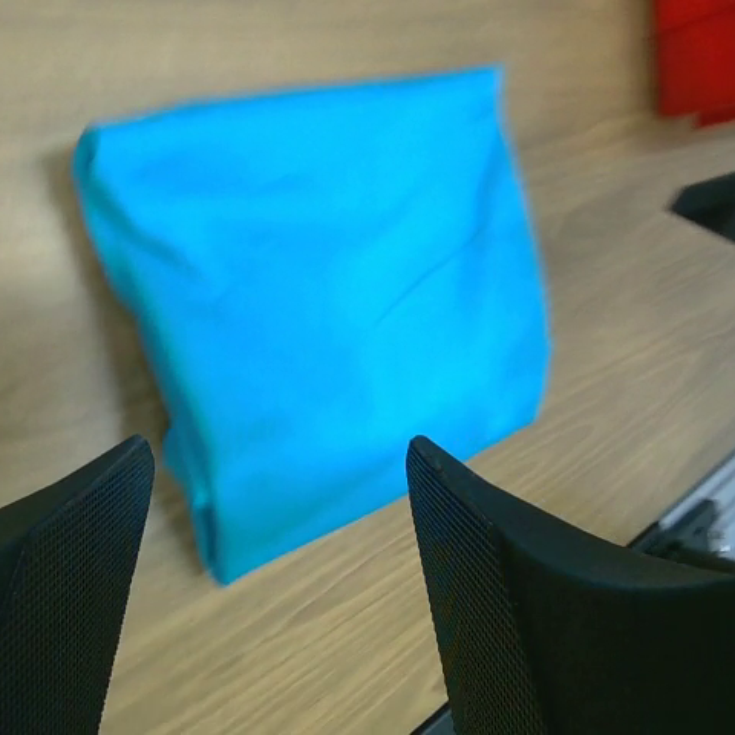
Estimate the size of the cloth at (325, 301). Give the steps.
True span ≈ 17.9 cm
Endpoints: (280, 94), (371, 509)
Span in the image = sqrt((371 - 280)^2 + (509 - 94)^2) = 425 px
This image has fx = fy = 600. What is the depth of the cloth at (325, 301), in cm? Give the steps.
Distance from the camera = focal length * true span / span in the image = 600 * 17.9 / 425 = 25.3 cm
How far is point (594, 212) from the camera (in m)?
0.409
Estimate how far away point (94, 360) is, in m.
0.220
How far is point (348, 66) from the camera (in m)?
0.277
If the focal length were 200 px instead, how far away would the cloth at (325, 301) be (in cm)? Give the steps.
Distance from the camera = focal length * true span / span in the image = 200 * 17.9 / 425 = 8.4 cm
